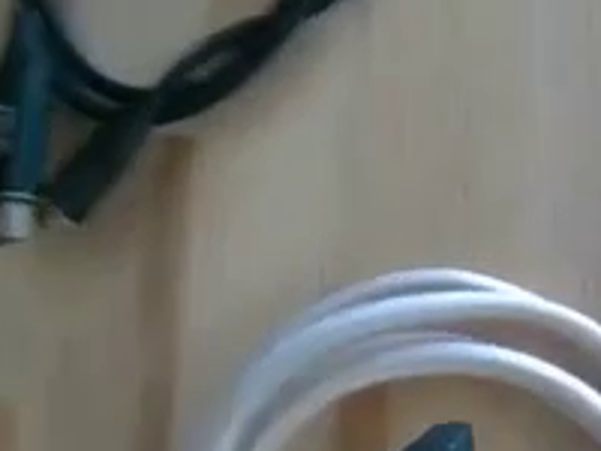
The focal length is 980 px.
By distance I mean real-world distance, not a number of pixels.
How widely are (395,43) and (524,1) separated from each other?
0.034 metres

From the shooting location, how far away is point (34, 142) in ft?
0.875

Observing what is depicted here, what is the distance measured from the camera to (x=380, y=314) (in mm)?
231

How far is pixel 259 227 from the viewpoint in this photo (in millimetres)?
256

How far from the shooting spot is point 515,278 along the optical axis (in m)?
0.224

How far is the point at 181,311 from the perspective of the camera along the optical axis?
260mm

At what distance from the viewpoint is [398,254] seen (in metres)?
0.238

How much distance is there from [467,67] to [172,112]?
74 millimetres

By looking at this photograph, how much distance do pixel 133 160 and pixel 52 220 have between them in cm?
2.6

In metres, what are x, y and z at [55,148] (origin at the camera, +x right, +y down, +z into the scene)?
(-0.062, -0.020, 0.282)

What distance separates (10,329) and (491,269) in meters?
0.132

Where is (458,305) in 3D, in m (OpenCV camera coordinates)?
(0.037, 0.018, 0.224)

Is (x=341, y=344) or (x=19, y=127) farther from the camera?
(x=19, y=127)

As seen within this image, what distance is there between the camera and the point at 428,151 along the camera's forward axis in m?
0.241

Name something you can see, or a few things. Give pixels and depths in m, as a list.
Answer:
- white coil (515, 341): 0.222 m

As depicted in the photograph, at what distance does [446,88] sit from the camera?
9.53 inches
